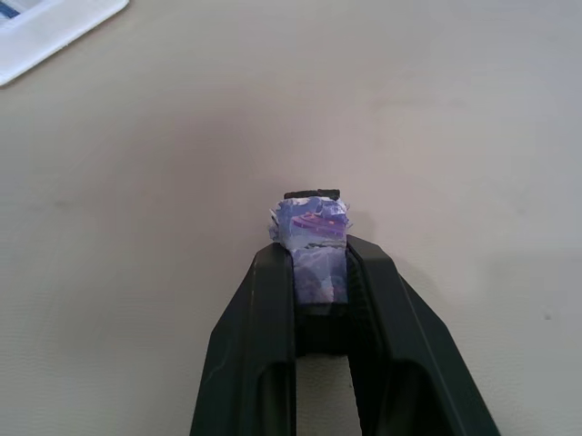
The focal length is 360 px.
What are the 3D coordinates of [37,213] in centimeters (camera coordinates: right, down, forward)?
(-8.8, -0.1, 12.6)

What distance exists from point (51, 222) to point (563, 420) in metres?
0.16

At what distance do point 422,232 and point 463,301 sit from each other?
23 mm

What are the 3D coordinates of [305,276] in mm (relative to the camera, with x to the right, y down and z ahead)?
(4, 13, 81)

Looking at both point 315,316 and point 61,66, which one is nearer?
point 315,316

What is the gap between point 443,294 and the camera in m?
0.10

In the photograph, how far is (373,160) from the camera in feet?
0.42

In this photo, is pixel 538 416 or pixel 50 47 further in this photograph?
pixel 50 47

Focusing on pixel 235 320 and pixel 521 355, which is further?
pixel 521 355

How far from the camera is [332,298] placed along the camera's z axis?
0.257 ft

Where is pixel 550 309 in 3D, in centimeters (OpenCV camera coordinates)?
(7.6, 2.6, 10.2)

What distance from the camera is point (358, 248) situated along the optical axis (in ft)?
0.28

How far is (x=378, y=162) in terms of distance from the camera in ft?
0.42

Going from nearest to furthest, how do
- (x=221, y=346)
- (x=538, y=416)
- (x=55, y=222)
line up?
1. (x=221, y=346)
2. (x=538, y=416)
3. (x=55, y=222)

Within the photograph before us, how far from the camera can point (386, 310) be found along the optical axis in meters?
0.06

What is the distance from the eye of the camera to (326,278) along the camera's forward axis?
0.08m

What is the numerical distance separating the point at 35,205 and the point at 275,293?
4.30 inches

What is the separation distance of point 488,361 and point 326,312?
5.2 centimetres

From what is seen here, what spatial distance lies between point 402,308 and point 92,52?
17.4cm

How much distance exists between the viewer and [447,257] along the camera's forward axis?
110 mm

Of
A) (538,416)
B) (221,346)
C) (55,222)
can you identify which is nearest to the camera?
(221,346)

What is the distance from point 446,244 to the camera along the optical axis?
0.367 ft
